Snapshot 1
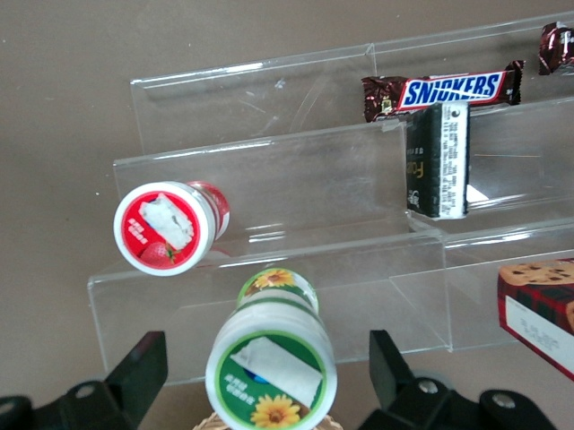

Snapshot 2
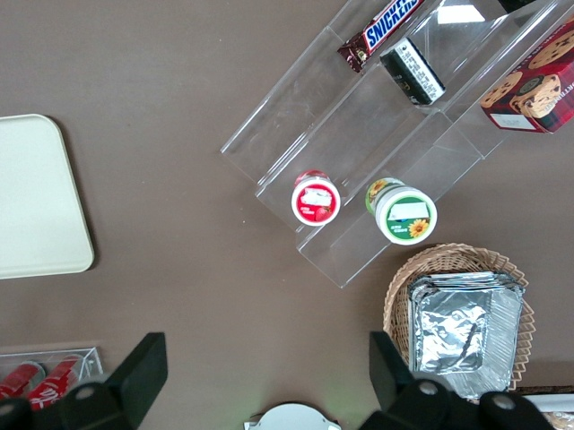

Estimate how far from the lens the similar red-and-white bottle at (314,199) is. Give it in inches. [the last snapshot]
15.1 inches
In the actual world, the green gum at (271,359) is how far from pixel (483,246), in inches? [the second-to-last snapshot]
8.2 inches
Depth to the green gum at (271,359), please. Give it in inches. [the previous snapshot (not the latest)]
5.4 inches
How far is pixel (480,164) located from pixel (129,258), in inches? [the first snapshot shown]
13.3 inches
